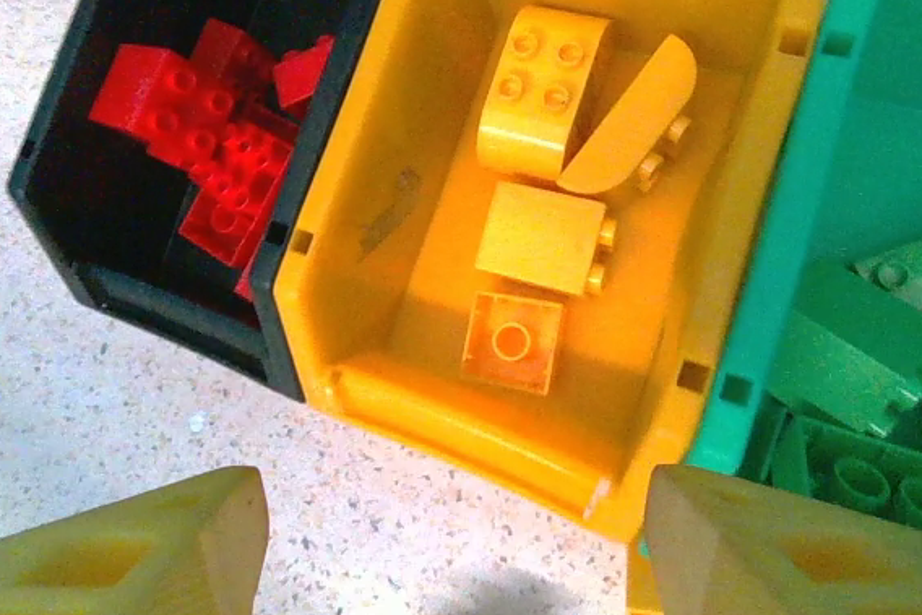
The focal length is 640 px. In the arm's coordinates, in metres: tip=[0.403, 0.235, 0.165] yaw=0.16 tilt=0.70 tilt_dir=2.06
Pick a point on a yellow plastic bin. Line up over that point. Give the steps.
Yellow plastic bin: pixel (375, 288)
Spot straight below the gripper: (548, 440)
Offset right in the picture ~ -0.061 m
Offset up in the picture ~ 0.052 m
Picture right, in the arm's axes = (cos(yaw), sin(yaw)) = (cos(0.16), sin(0.16)) = (0.987, 0.159)
Picture up, in the arm's axes = (-sin(yaw), cos(yaw)) = (-0.159, 0.987)
Move = offset right * picture right + offset up * picture up = -0.061 * (0.987, 0.159) + 0.052 * (-0.159, 0.987) = (-0.068, 0.042) m
New position = tip + move = (0.403, 0.235) + (-0.068, 0.042) = (0.335, 0.277) m
Distance to move = sqrt((-0.068)**2 + 0.042**2) = 0.080 m
Already lined up (within 0.02 m)? 0.080 >= 0.02, so no
